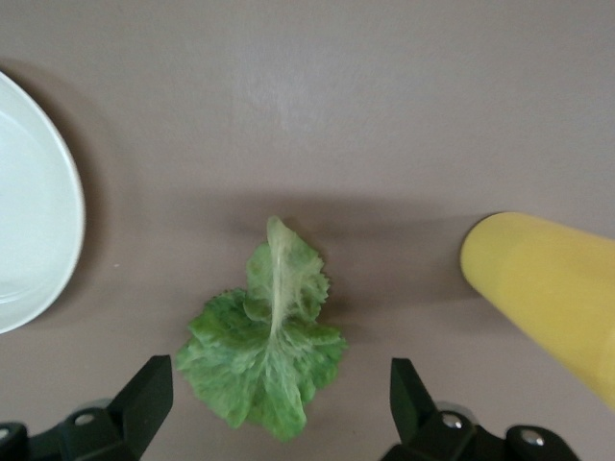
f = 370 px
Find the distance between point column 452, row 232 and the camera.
26.6 centimeters.
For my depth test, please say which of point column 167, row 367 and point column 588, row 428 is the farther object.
Point column 588, row 428.
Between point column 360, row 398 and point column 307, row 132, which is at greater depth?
Point column 360, row 398.
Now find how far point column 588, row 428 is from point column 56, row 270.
43.1 centimeters.
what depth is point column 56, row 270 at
26.6 centimeters.
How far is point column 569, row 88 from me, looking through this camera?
24.4 centimeters.
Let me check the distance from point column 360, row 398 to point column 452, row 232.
15.0 centimeters.
